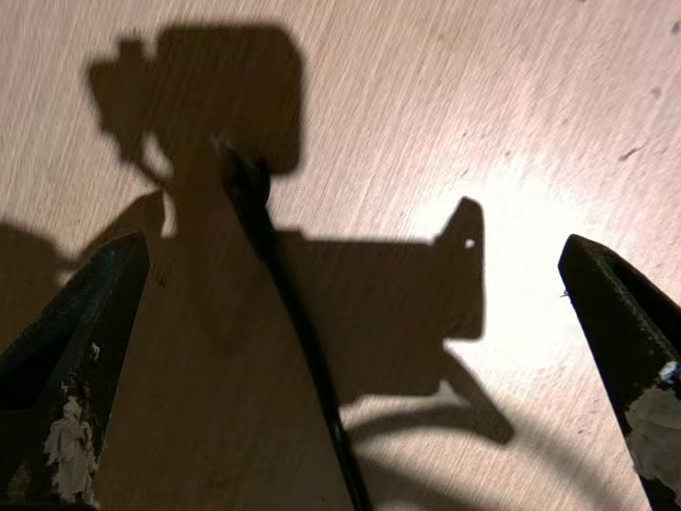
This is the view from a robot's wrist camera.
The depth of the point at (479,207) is 17.8 cm.
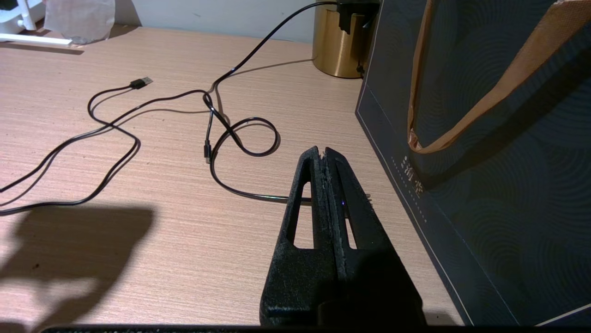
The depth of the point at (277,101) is 46.9 cm.
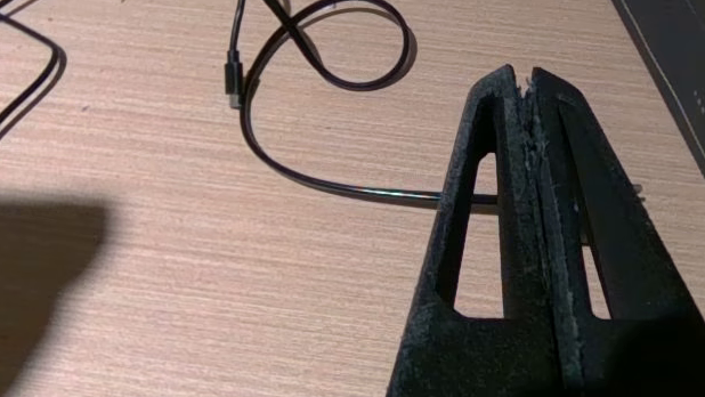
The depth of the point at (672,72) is 35.2 cm.
